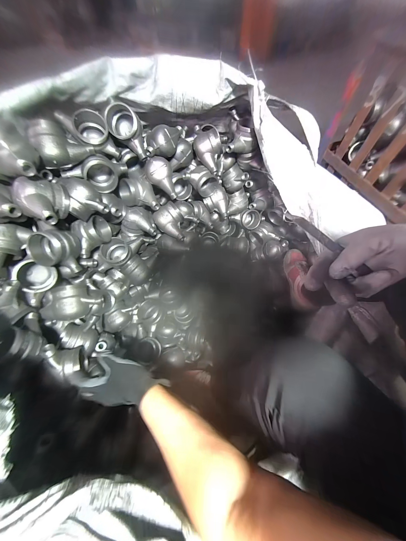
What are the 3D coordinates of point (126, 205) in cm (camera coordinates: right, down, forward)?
(-23.3, -20.0, 59.4)

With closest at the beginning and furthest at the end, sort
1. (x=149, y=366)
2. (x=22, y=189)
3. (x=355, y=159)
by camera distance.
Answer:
(x=22, y=189), (x=149, y=366), (x=355, y=159)

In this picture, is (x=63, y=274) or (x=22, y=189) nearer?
(x=22, y=189)

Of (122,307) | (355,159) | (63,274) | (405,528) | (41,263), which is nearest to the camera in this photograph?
(405,528)

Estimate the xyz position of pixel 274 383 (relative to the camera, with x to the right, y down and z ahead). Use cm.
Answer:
(7.7, 12.1, 20.9)

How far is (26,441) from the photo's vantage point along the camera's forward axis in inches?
15.11

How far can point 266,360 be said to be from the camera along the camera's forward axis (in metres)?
0.226

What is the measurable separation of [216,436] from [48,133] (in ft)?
2.128

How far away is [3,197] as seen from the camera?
395mm

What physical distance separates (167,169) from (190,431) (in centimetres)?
60.5

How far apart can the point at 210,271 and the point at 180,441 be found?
0.580 meters

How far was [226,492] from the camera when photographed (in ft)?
0.639

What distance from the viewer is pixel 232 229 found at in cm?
89.0

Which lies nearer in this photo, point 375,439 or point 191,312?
point 375,439

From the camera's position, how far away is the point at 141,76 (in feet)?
1.783

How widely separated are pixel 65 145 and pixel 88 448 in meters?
0.662

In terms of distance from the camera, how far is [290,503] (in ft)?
0.550

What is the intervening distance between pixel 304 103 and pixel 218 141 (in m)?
0.415

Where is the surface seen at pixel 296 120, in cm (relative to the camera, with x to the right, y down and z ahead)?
(25.4, -41.0, 53.1)

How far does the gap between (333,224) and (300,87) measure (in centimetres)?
47.7

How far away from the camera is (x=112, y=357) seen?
13.54 inches

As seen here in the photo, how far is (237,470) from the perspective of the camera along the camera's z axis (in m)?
0.211

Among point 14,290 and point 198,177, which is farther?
point 198,177
